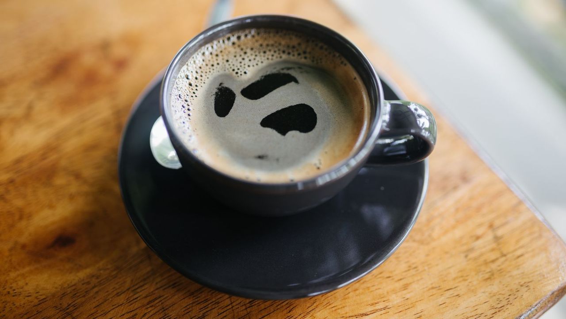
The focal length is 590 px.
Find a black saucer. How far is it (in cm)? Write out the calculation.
Position in the image: (265, 240)
Opposite edges: (125, 204), (401, 240)
Apparent span = √((401 − 125)² + (240 − 204)²) = 278 px
Physical span ≈ 12.0 cm
Depth = focal length × physical span / apparent span = 590 × 12.0 / 278 = 25.5 cm
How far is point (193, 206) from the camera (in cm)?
26.2
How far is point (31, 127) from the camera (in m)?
0.301
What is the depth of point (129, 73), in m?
0.322
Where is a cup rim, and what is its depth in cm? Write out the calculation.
Position in the image: (295, 184)
Opposite edges: (164, 77), (380, 126)
Apparent span = √((380 − 164)² + (126 − 77)²) = 221 px
Physical span ≈ 9.0 cm
Depth = focal length × physical span / apparent span = 590 × 9.0 / 221 = 24.0 cm
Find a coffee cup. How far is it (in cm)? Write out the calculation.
Position in the image: (281, 115)
Opposite edges: (161, 104), (435, 129)
Apparent span = √((435 − 161)² + (129 − 104)²) = 275 px
Physical span ≈ 12.0 cm
Depth = focal length × physical span / apparent span = 590 × 12.0 / 275 = 25.7 cm
